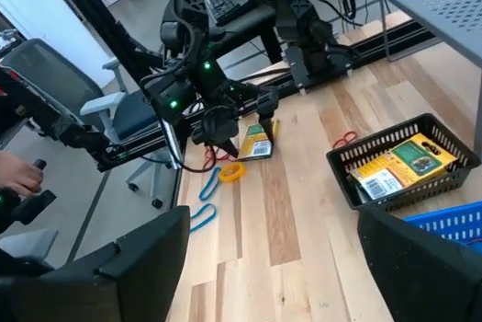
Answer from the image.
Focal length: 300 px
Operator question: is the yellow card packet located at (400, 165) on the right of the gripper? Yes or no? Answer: Yes
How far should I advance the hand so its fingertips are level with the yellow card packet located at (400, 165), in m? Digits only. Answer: 0.284
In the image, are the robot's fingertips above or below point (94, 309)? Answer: Above
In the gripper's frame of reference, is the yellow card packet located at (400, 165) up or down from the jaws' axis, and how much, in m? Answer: down 0.085
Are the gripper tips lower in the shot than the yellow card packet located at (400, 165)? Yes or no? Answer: Yes
